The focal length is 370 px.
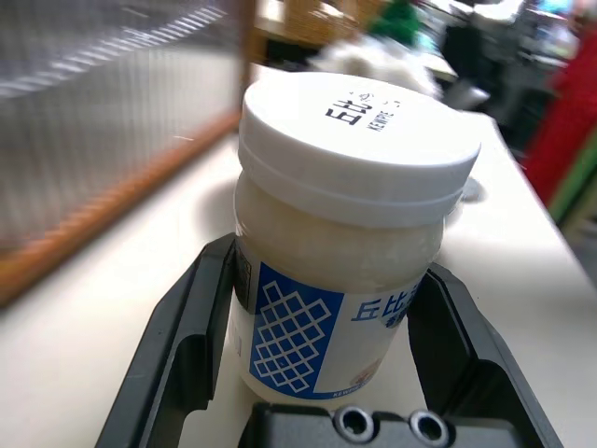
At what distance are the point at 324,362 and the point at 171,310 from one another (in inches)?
1.66

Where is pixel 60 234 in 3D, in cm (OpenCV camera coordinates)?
(-11.8, 0.5, 18.0)

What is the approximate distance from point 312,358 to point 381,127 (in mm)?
58

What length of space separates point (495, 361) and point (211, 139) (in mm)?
280

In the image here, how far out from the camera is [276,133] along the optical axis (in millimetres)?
67

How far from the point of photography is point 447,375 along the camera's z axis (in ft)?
0.259

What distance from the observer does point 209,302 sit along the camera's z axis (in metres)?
0.075

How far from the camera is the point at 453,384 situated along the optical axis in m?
0.076

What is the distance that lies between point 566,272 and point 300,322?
0.811 ft

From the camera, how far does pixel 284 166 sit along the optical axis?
6.8 cm

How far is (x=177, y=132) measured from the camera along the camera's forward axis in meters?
0.261

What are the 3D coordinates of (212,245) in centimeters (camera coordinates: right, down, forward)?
(-2.2, 0.5, 9.4)

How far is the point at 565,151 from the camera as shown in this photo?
0.933 m

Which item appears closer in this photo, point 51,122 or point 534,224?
point 51,122

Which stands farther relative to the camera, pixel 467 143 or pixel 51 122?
pixel 51 122

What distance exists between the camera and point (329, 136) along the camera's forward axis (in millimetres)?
67

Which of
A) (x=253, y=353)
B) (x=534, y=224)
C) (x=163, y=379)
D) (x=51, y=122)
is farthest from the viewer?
(x=534, y=224)

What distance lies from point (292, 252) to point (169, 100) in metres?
0.207

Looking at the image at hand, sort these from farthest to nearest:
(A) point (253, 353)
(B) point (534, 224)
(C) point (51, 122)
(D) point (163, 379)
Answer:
(B) point (534, 224)
(C) point (51, 122)
(A) point (253, 353)
(D) point (163, 379)

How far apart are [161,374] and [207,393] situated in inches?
0.70

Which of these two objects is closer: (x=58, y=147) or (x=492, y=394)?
(x=492, y=394)

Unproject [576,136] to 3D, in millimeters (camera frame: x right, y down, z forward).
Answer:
(698, -222, 910)

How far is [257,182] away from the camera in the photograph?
7.4 centimetres
